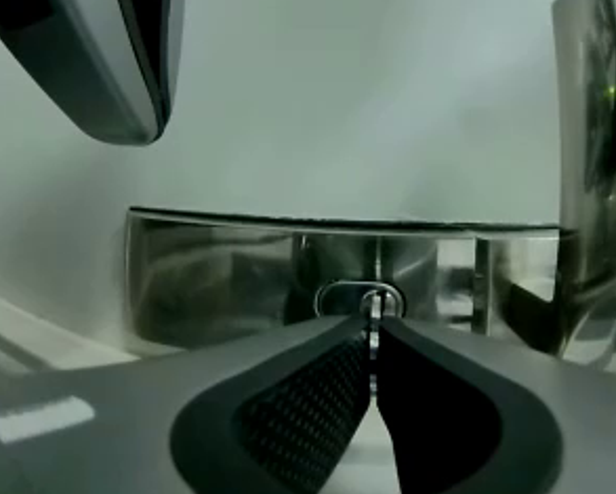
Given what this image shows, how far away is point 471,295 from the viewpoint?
12.9 centimetres

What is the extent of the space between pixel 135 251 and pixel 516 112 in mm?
212

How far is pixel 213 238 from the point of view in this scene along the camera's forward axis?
15.8cm

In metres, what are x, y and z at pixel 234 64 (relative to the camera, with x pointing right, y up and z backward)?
(-0.043, 0.093, -0.152)

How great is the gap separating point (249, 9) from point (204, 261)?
13.5 centimetres

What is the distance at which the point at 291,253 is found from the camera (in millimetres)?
148

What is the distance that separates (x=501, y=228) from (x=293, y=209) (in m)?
0.101

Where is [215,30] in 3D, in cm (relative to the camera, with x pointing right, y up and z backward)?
(-5.7, 11.5, -15.1)

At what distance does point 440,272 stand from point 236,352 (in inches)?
3.42

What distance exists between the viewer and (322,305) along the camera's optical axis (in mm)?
146

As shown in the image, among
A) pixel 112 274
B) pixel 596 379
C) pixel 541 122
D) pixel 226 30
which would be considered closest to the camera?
pixel 596 379

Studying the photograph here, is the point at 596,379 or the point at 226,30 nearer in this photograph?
the point at 596,379

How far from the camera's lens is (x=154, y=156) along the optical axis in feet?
0.549

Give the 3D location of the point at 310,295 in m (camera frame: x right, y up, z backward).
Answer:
(0.001, -0.022, -0.147)

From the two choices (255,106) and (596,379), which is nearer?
(596,379)

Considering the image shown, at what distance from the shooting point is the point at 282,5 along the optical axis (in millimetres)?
141

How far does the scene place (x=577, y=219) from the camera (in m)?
0.082

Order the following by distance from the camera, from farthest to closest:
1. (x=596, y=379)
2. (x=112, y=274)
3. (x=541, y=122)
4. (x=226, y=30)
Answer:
(x=112, y=274) > (x=226, y=30) > (x=541, y=122) > (x=596, y=379)

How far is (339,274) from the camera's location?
14.3 cm

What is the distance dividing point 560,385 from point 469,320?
0.071 m

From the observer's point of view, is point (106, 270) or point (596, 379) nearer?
point (596, 379)

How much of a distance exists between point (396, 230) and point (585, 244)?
0.081m

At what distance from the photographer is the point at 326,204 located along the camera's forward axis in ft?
0.495
